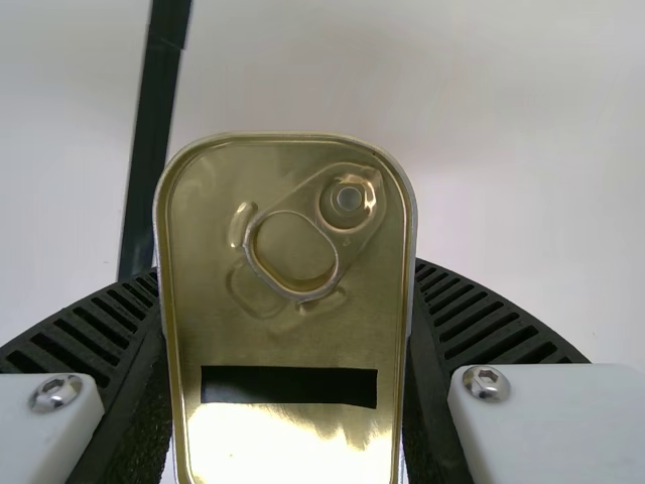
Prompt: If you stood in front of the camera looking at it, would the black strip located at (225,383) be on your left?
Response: no

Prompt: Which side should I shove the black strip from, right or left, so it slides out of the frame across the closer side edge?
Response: right

